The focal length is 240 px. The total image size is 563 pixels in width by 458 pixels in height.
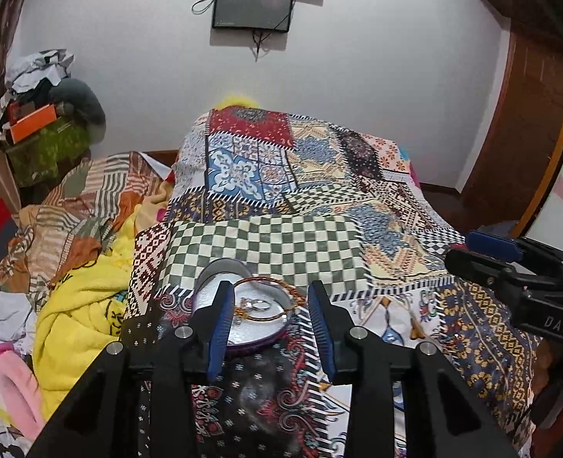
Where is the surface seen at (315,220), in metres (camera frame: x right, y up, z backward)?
(0.046, 0.012, -0.318)

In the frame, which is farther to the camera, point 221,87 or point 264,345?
point 221,87

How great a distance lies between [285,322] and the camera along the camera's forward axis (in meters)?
0.21

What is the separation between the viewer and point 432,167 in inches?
67.72

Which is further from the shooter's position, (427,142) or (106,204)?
(427,142)

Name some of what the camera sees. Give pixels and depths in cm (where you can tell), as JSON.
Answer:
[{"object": "silver tin", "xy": [233, 331]}, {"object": "orange-gold bangle", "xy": [267, 300]}, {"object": "bed", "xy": [264, 245], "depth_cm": 29.9}]

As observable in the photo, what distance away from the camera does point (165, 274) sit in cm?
24.6

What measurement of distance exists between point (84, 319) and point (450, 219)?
7.273 ft

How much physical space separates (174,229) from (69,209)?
57.6 cm

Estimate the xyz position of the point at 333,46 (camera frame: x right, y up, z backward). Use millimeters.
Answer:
(307, 1027, -1030)

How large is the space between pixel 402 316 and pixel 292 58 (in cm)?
132.9

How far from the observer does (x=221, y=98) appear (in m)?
1.17

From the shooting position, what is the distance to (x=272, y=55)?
104.2 cm

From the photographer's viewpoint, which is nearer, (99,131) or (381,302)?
(381,302)

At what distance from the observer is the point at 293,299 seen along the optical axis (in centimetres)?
22.6

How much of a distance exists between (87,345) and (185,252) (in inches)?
7.77

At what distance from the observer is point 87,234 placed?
46.9cm

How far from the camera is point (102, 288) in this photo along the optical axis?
26.2 centimetres
